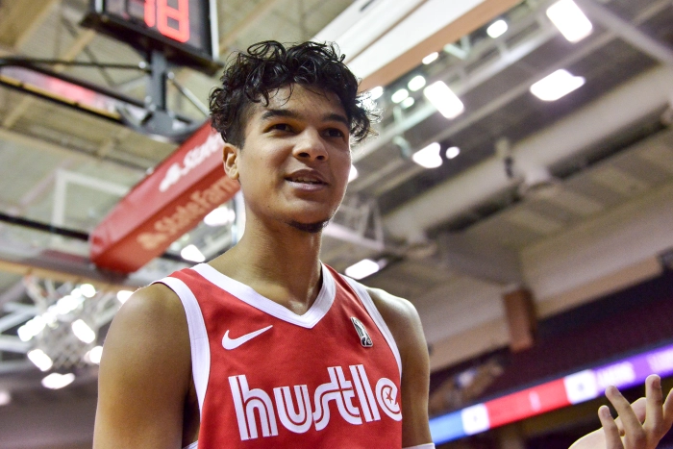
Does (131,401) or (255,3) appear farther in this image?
(255,3)

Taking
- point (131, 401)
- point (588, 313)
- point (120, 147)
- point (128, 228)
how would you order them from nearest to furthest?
point (131, 401), point (128, 228), point (120, 147), point (588, 313)

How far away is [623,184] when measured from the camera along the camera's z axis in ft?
38.1

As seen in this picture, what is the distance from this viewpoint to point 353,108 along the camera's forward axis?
5.41 ft

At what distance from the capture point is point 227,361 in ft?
4.18

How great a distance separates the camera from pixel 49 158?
1000cm

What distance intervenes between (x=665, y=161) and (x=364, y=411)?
11.1 meters

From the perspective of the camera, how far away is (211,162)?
380 centimetres

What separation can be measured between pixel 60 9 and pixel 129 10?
437 cm

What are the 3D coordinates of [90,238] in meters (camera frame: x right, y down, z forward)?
(-1.98, 0.12, 5.36)

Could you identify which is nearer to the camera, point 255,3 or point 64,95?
point 64,95

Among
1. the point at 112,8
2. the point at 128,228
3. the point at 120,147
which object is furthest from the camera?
the point at 120,147

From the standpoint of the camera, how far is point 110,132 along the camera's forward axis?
31.2 feet

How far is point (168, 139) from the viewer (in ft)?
14.1

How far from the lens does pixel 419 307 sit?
1512 cm

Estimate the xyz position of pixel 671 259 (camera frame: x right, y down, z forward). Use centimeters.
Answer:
(565, 58, 1120)

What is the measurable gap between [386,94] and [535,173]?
242cm

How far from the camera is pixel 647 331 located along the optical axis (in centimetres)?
1014

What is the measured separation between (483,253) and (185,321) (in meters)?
12.1

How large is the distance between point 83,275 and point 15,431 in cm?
1030

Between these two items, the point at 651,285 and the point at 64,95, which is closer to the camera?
the point at 64,95

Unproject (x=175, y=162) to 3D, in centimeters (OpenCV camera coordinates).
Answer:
(-101, -39, 416)

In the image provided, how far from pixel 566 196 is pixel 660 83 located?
3.73 metres
